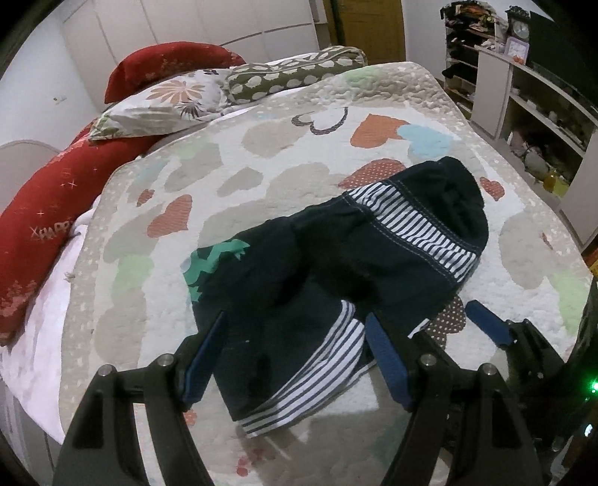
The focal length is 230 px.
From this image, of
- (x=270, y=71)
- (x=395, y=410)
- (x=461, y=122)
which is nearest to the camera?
(x=395, y=410)

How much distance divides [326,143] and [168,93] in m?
0.533

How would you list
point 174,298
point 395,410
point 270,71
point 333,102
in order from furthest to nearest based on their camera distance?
point 270,71, point 333,102, point 174,298, point 395,410

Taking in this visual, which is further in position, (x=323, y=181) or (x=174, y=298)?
(x=323, y=181)

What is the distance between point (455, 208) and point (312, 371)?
0.187 meters

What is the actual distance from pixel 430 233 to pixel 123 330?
36.7 cm

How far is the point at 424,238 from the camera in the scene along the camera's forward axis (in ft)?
0.620

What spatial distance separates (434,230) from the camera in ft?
0.616

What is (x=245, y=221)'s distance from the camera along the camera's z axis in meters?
0.267

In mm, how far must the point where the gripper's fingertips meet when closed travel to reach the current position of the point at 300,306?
32

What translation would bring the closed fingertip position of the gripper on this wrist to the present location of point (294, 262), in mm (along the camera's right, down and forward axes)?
(-2, -26, 43)

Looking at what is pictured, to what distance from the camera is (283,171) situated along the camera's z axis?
0.309 metres

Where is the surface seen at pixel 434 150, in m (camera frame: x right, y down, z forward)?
(0.202, -0.147, 0.268)

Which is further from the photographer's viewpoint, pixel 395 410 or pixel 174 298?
pixel 174 298

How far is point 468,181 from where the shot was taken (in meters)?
0.177

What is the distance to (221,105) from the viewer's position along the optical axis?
55.4 cm

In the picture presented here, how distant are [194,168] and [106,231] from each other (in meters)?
0.231

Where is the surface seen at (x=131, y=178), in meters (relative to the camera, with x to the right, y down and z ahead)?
(-0.412, -0.181, 0.442)

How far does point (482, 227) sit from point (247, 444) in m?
0.280

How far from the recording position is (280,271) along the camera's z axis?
172 millimetres

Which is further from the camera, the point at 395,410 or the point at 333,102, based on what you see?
the point at 333,102

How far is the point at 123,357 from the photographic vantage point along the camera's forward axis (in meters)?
0.196

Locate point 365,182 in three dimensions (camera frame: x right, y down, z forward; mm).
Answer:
(85, -84, 267)

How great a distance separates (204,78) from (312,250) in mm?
774

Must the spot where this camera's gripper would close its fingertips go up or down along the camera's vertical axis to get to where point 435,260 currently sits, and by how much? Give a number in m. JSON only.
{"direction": "up", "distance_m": 0.027}

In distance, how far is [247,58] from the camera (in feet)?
4.592

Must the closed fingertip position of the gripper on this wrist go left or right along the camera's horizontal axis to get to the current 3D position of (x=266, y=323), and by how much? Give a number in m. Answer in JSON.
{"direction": "left", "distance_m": 0.022}
